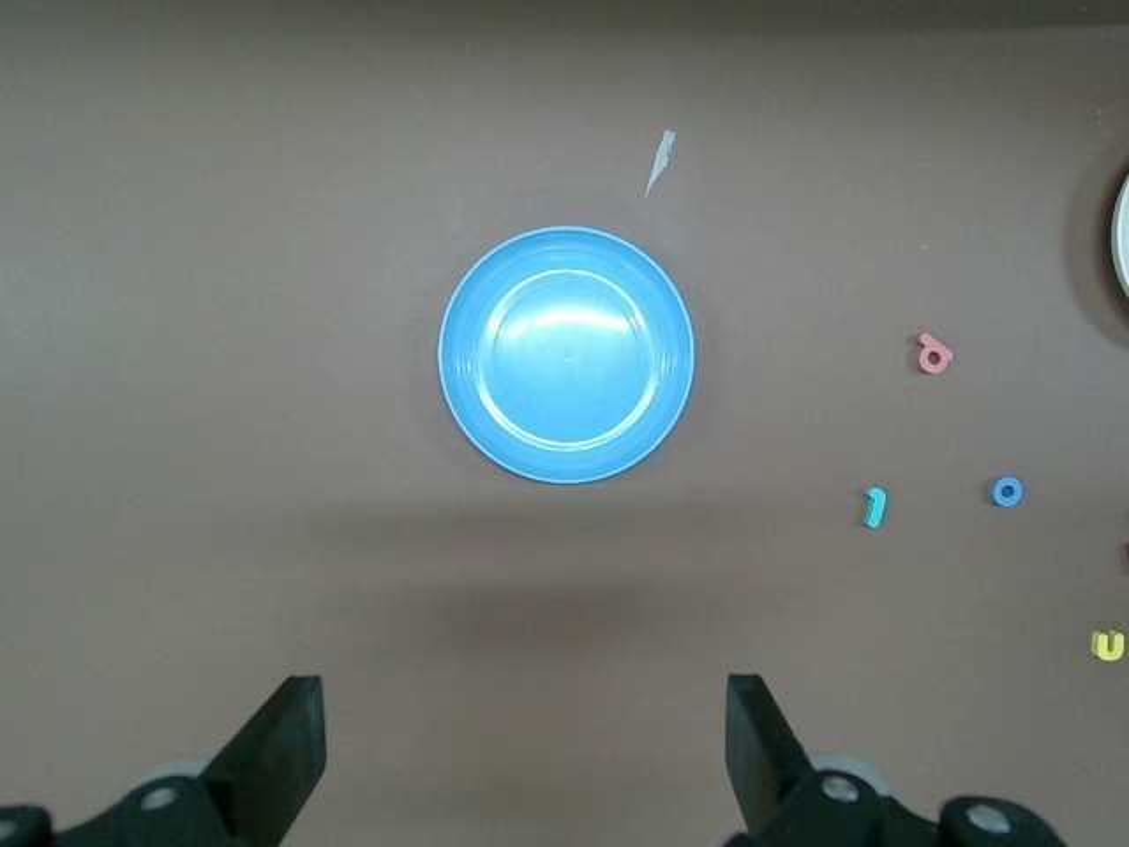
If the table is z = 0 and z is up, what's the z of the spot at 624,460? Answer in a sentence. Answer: It's 0.7in up.
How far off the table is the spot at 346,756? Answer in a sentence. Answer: Its height is 0.0in.
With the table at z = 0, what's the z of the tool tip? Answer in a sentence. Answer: The tips are 15.5in up.
